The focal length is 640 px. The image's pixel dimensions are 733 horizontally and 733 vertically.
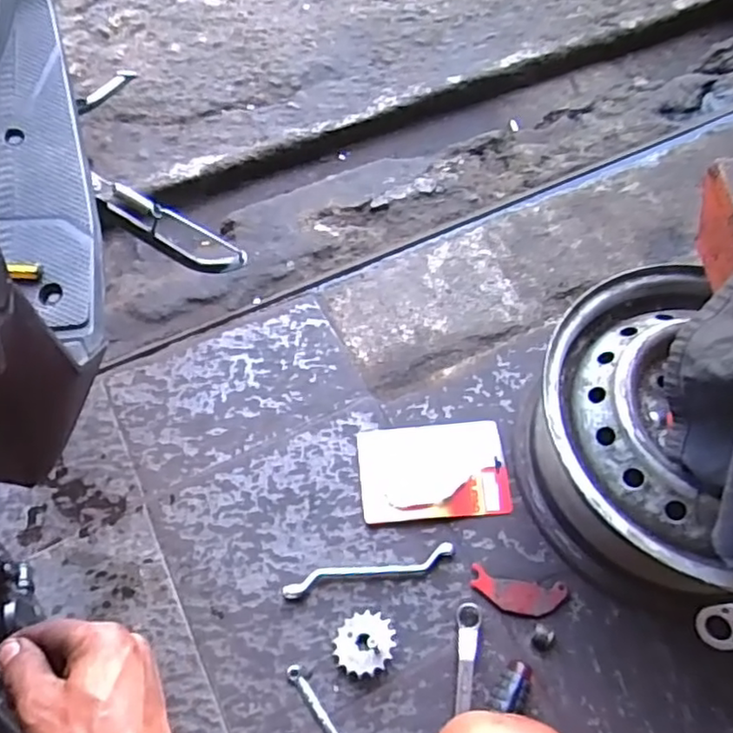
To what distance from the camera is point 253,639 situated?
670mm

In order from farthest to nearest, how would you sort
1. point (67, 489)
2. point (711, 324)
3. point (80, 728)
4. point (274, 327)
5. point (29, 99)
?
point (274, 327), point (67, 489), point (29, 99), point (711, 324), point (80, 728)

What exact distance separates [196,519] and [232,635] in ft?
0.437

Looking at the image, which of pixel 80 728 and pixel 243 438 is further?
pixel 243 438

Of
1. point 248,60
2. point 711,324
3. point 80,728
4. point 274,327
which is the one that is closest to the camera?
point 80,728

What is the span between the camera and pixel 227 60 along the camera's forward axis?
3.911 feet

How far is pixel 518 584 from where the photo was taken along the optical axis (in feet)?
2.275

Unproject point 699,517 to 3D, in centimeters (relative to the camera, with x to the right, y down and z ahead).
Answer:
(31.0, 14.0, 59.6)

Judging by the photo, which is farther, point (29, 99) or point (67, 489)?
point (67, 489)

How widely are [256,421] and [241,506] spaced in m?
0.107

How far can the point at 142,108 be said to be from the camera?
1.112 meters

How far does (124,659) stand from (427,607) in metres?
0.378

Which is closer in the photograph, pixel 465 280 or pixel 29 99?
pixel 29 99

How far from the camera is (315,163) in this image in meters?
1.122

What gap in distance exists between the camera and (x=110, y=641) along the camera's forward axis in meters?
0.388

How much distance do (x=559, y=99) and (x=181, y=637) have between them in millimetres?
1091

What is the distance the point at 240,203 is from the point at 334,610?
671mm

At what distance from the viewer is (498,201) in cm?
101.5

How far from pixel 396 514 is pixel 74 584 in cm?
35.9

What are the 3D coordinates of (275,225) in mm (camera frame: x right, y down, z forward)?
(-139, -216, 980)

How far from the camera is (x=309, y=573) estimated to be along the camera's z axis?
702 mm

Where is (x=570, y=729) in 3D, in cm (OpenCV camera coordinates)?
(20.2, 36.1, 63.6)

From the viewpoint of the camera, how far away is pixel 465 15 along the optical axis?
1.266 m
